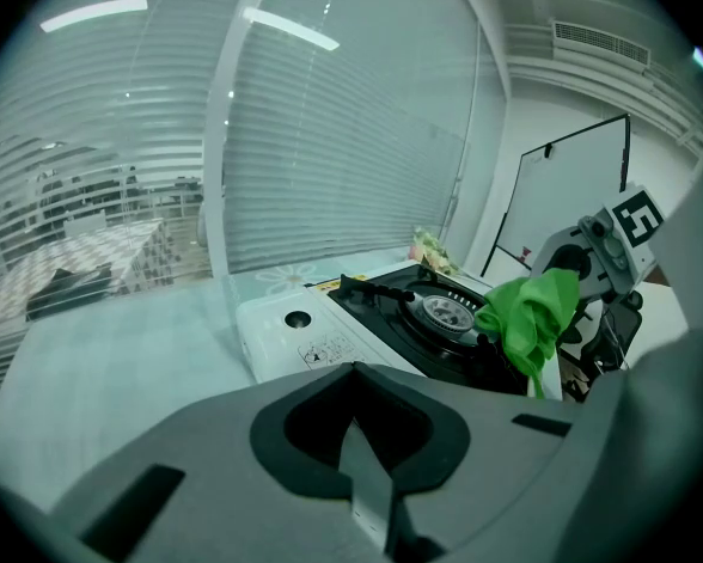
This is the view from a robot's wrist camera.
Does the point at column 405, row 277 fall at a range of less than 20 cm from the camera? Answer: no
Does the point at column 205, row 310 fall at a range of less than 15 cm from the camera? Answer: no
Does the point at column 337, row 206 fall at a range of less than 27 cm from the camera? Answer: no
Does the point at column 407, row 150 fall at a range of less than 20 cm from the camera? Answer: no
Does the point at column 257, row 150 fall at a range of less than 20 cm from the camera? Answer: no
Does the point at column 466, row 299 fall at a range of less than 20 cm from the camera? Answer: no
